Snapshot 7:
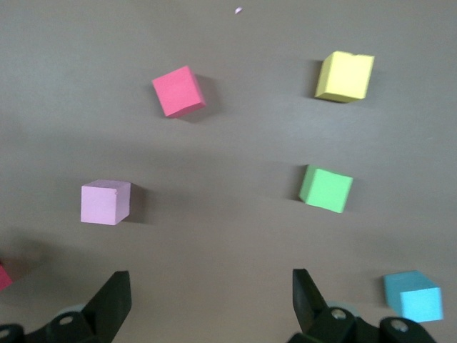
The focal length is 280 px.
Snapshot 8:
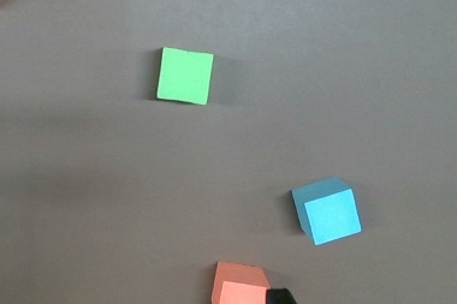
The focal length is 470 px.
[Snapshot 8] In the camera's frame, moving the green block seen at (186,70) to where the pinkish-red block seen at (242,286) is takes 75mm right, 270mm down and 46mm forward.
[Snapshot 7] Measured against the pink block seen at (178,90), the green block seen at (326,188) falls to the right in the image.
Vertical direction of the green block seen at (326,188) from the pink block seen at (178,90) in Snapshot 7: down
